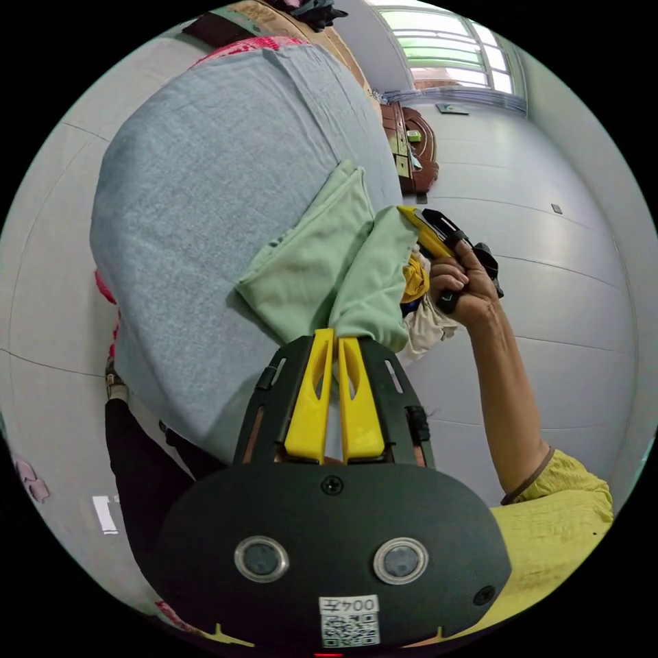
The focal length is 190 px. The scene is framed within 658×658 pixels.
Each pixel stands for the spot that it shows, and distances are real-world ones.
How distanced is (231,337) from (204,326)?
25 millimetres

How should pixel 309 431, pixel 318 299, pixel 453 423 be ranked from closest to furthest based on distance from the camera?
pixel 309 431
pixel 318 299
pixel 453 423

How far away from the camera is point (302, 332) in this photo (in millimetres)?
203

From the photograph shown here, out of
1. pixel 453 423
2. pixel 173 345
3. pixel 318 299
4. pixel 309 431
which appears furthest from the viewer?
pixel 453 423

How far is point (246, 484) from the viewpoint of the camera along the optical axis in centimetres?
4.4

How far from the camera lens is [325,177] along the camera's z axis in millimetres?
231

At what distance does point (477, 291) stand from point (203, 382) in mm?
315

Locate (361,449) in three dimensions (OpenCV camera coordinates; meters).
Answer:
(0.010, 0.040, 0.061)

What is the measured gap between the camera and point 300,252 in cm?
17.7

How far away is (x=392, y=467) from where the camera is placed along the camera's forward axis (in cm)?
5.0

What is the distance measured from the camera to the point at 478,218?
1159mm

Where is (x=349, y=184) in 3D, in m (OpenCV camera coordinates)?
(0.028, -0.242, 0.251)

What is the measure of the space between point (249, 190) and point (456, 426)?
157.1cm

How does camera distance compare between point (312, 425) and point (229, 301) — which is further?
point (229, 301)

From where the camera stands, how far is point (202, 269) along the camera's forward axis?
0.357 ft

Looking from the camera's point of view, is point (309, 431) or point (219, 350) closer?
point (309, 431)

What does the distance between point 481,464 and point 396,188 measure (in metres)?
1.902

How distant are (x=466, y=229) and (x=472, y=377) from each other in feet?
3.809

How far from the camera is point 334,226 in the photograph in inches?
9.05

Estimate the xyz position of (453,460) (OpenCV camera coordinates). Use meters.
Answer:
(0.896, 0.922, 1.077)

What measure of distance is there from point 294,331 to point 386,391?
0.428 ft

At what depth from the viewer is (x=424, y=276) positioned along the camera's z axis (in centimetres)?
78.0

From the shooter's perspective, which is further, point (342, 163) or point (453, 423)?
point (453, 423)
